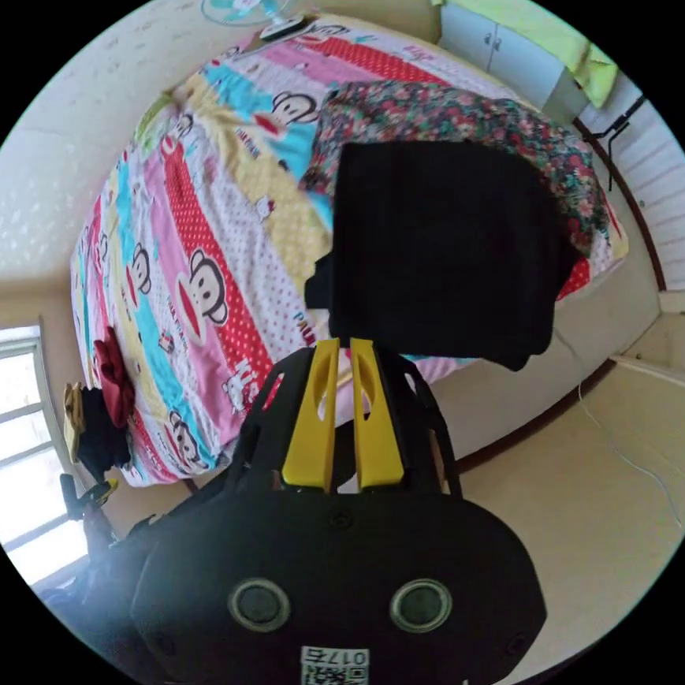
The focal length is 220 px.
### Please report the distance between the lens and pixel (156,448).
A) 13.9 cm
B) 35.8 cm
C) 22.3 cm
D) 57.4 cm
D

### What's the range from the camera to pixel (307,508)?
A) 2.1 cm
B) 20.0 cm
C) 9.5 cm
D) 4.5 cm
D

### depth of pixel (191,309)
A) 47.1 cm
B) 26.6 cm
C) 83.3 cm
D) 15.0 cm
A

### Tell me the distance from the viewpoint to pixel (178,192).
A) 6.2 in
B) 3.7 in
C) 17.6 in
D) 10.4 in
C

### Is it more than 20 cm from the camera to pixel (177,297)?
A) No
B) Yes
B

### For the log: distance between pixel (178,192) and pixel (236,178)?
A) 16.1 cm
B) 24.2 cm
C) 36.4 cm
B

